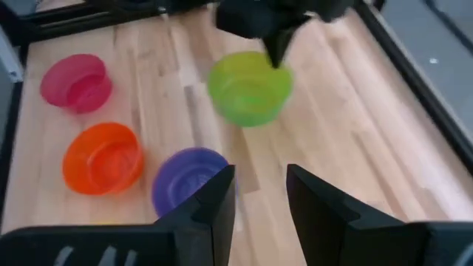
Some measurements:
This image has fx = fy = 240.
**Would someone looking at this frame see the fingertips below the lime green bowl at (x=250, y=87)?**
Yes.

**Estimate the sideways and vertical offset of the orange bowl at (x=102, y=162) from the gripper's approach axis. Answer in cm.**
24.8 to the left; 13.4 down

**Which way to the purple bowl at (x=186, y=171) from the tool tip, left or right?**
left

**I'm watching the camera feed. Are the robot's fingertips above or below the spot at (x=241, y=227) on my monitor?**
Above.

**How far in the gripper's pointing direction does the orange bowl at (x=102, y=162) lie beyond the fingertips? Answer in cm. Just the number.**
26.9

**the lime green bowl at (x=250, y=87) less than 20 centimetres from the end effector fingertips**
No.

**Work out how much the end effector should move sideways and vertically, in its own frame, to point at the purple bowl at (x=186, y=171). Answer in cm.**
9.7 to the left; 13.2 down

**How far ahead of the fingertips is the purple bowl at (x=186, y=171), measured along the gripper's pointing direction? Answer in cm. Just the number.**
23.9

